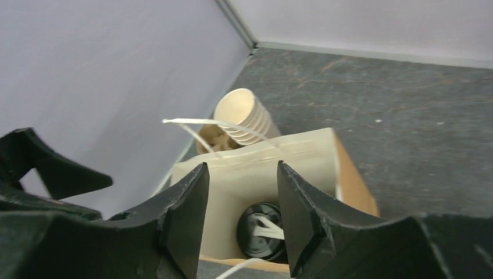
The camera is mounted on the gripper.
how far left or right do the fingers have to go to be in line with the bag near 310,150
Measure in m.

Right: 0.072 meters.

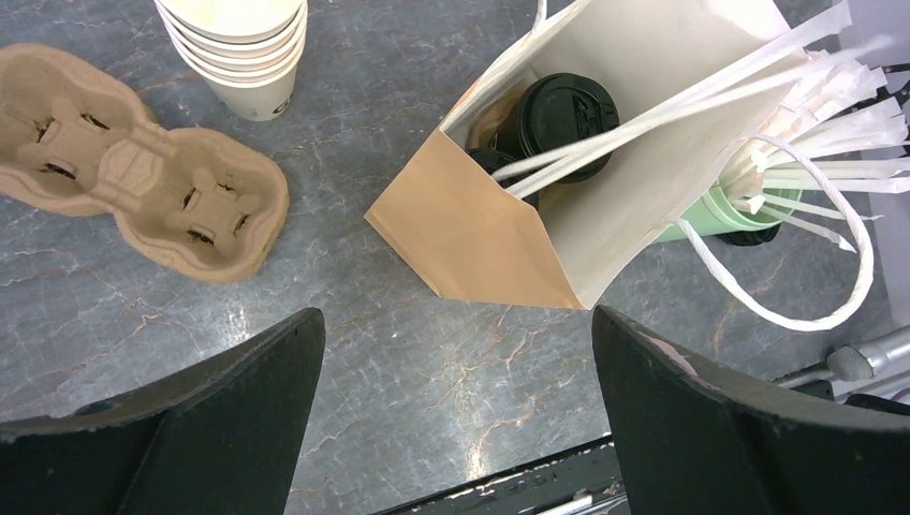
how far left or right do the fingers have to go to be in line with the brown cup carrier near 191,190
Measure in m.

Left: 0.219 meters.

